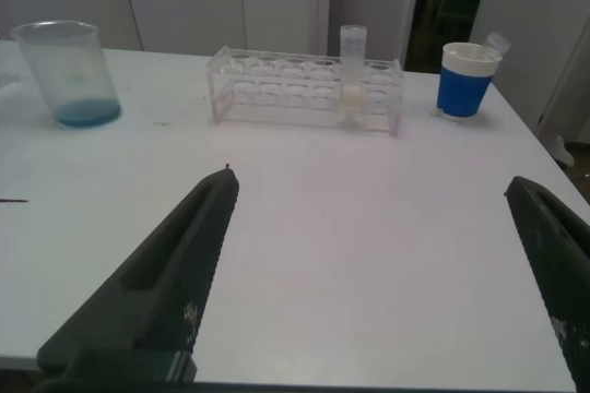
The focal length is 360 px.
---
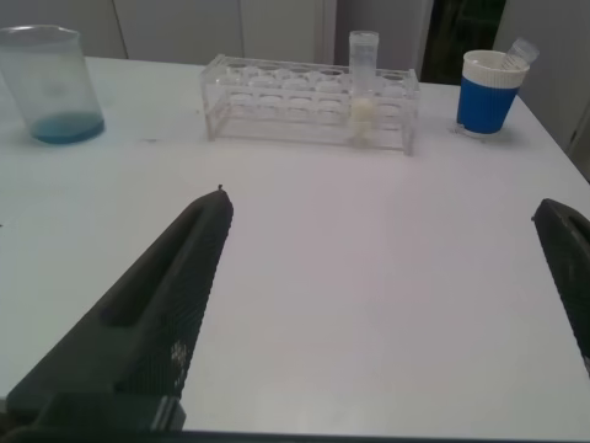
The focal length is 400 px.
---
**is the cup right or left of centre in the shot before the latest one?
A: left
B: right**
B

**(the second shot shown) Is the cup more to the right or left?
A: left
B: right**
B

